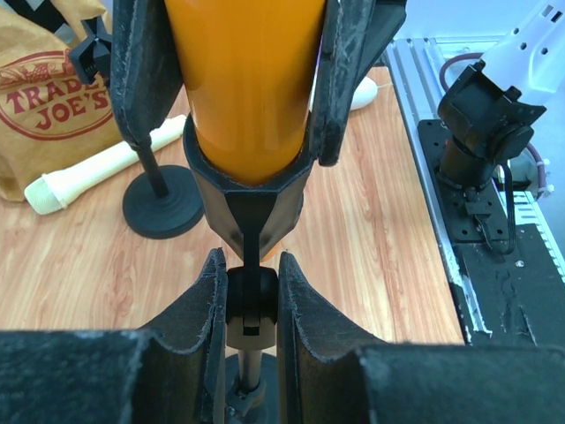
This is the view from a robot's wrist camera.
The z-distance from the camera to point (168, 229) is 46 cm.
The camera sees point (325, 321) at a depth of 8 cm.
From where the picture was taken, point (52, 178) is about 45 cm away.
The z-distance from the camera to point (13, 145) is 43 cm.
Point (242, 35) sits 7 cm from the camera.
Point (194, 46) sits 8 cm from the camera.
